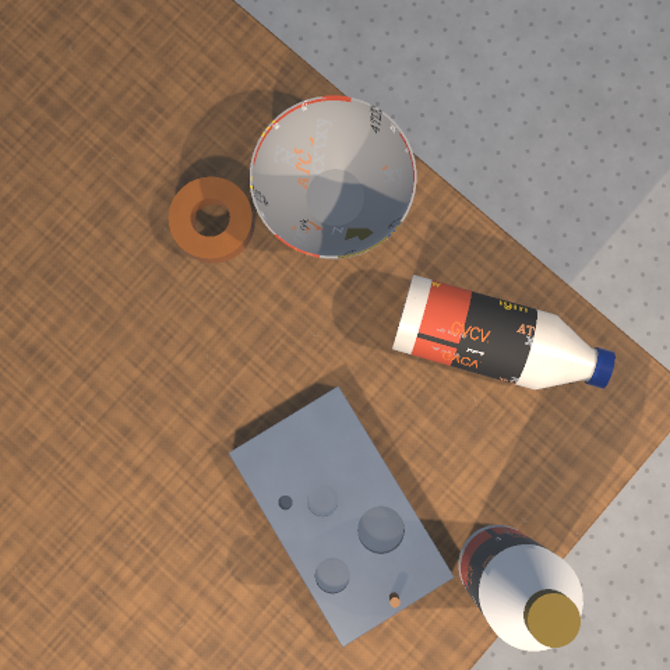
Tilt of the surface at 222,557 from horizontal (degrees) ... 0 degrees
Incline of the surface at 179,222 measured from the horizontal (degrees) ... 0 degrees
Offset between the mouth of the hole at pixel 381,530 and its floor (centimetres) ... 1.2 centimeters
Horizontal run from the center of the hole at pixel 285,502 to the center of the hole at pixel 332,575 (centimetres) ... 6.7 centimeters
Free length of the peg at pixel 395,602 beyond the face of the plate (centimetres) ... 2.1 centimeters
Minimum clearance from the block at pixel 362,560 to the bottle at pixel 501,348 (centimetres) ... 5.1 centimeters
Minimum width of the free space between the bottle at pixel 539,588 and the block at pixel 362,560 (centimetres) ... 0.6 centimeters
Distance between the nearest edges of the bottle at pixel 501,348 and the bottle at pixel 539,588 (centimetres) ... 10.9 centimeters
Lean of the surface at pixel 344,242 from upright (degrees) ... 38 degrees
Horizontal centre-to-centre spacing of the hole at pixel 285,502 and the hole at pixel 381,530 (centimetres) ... 7.7 centimeters
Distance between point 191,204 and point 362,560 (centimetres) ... 31.3 centimeters
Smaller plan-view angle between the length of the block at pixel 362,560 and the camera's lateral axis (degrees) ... 59 degrees
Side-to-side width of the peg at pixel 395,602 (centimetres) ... 0.7 centimeters
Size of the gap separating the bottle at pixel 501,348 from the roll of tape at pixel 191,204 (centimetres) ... 13.6 centimeters
